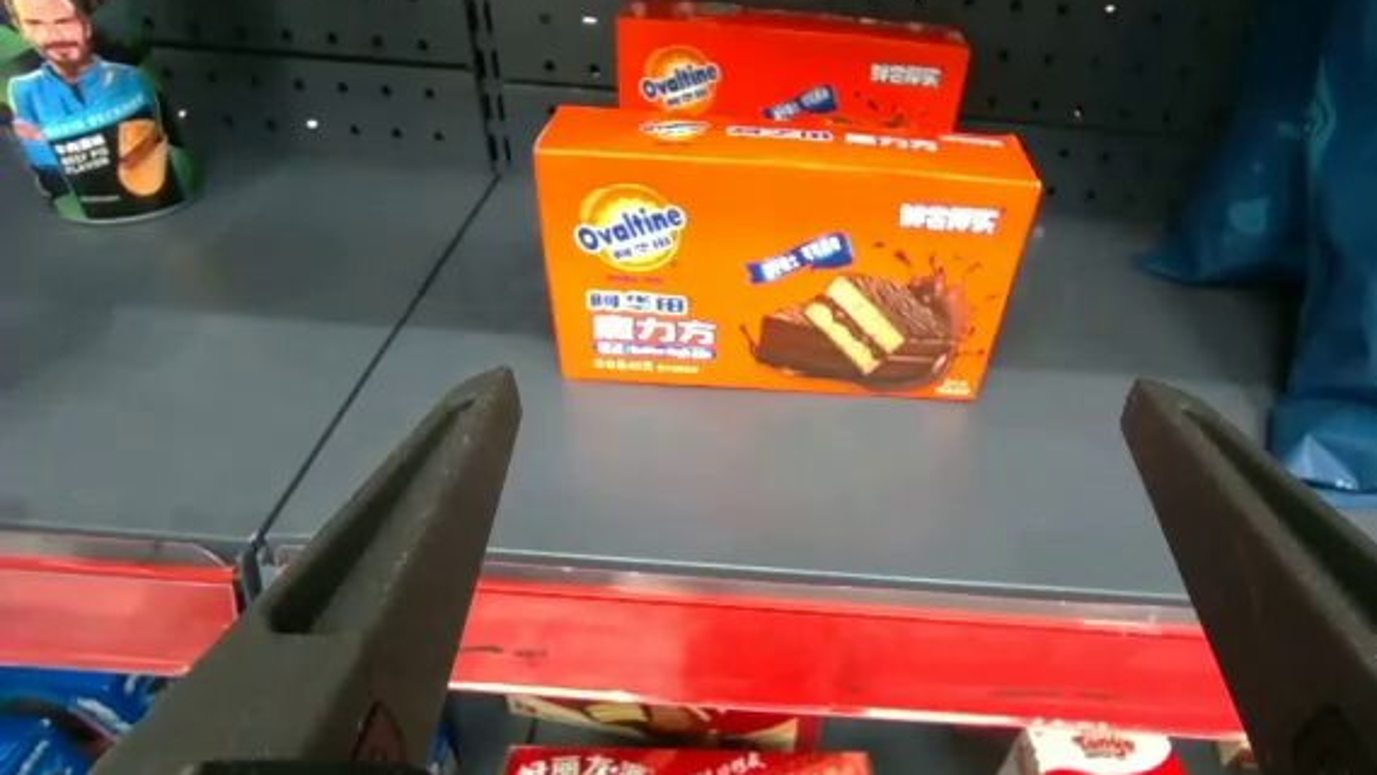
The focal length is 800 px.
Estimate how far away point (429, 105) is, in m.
0.448
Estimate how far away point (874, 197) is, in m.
0.288
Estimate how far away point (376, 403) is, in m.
0.314
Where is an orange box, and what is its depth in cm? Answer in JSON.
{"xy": [785, 253], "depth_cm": 29.9}
